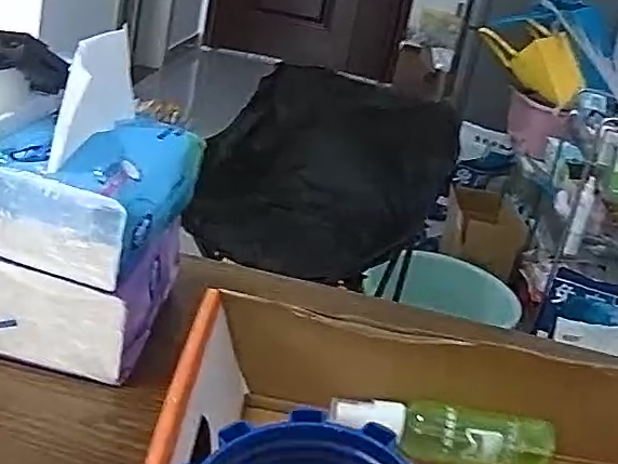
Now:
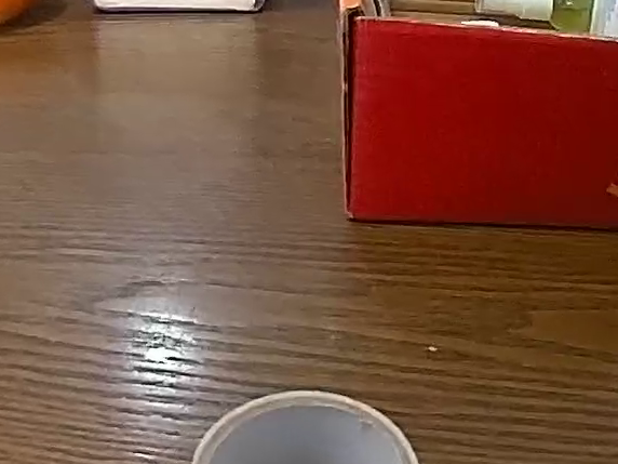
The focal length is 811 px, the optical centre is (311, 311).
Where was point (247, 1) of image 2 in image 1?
[110, 377]
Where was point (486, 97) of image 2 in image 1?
out of view
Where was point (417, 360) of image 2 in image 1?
out of view
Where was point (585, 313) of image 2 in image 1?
out of view
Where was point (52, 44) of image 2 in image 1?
out of view
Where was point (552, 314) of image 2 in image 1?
out of view
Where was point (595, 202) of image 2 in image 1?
out of view
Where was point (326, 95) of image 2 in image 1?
out of view
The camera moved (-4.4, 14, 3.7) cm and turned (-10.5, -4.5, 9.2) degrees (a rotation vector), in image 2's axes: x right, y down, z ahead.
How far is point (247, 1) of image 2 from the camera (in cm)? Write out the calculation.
Same point in image 1: (110, 377)
Lens distortion: too large to triangulate
Depth ≈ 42.7 cm
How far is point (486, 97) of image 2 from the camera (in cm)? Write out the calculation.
Same point in image 1: out of view, so can't triangulate
Depth ≈ 23.1 cm
